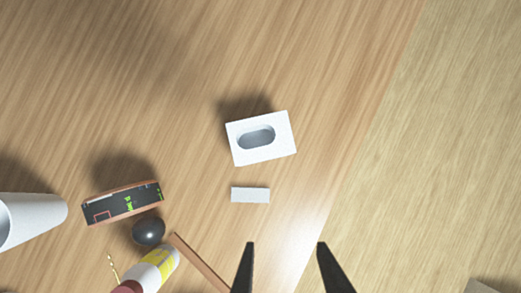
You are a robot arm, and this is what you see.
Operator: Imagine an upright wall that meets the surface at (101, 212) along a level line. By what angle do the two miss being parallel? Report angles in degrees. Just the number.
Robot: 88
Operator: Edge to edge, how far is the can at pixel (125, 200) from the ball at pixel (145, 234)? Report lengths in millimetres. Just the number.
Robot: 7
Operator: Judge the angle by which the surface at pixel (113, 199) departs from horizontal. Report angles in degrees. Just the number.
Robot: 19
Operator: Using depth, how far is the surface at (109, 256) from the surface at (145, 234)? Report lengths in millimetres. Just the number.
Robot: 94
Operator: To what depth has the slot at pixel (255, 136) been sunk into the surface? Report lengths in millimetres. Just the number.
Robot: 35
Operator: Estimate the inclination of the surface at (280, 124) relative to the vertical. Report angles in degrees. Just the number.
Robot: 90
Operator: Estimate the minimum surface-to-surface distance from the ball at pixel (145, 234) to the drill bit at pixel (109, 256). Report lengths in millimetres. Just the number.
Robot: 59
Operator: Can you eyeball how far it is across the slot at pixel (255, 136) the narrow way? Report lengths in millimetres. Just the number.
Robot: 27
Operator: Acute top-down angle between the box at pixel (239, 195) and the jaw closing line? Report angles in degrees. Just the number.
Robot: 2
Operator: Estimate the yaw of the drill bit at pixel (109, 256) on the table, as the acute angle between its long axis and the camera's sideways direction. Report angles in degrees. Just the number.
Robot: 70
